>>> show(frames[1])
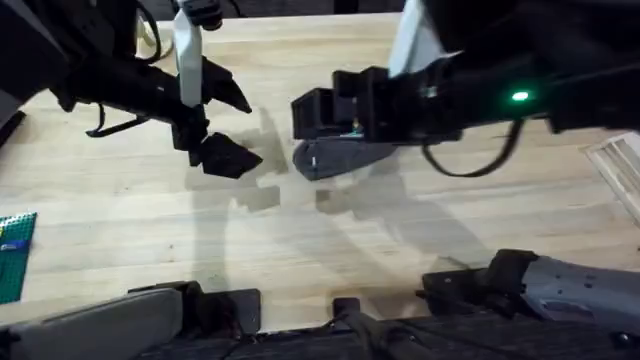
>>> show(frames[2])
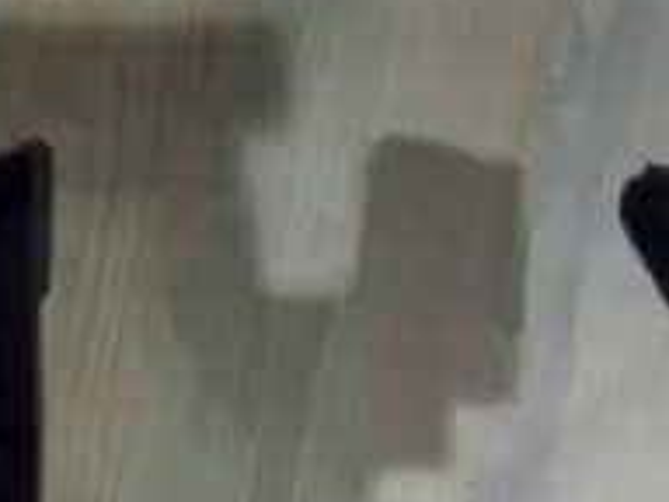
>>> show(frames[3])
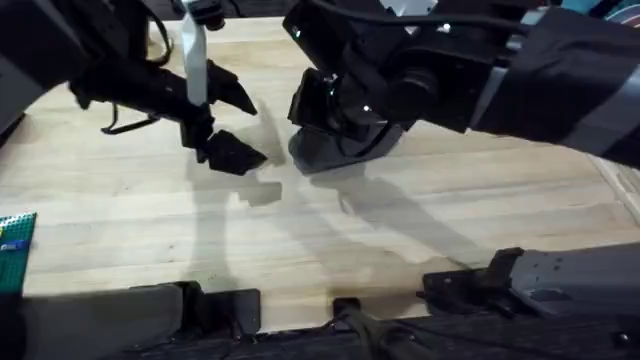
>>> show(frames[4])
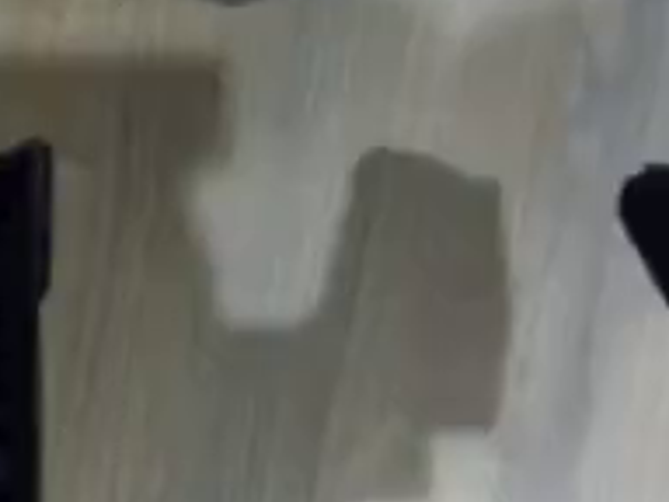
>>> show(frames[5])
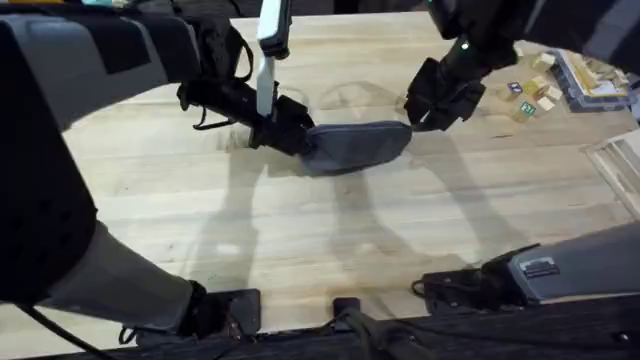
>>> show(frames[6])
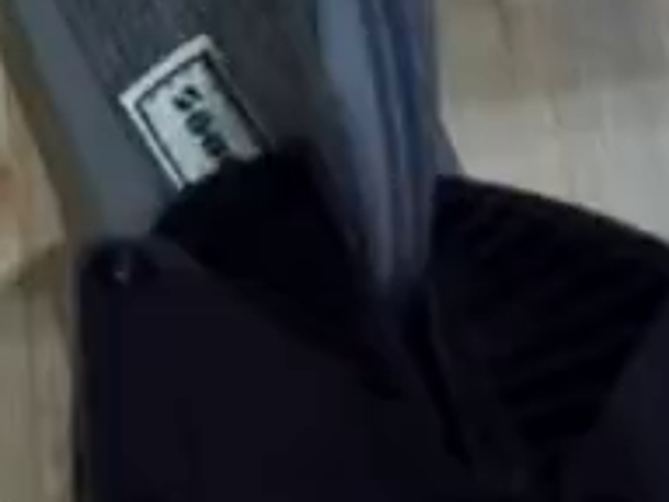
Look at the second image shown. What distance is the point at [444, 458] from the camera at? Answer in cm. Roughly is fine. 36 centimeters
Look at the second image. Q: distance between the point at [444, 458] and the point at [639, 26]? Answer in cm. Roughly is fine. 13 centimeters
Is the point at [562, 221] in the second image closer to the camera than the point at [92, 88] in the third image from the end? no
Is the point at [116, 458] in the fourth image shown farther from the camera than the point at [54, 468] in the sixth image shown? yes
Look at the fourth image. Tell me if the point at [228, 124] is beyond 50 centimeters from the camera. no
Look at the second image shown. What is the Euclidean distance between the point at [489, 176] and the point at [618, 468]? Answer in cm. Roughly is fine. 8 centimeters
